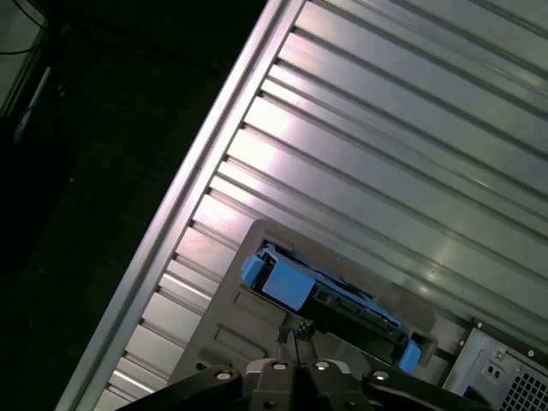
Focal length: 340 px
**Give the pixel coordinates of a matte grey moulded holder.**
(218, 318)

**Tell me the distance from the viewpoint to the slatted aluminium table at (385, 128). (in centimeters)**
The slatted aluminium table at (385, 128) is at a depth of 36.3 centimetres.

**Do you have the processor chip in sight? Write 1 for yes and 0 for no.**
0

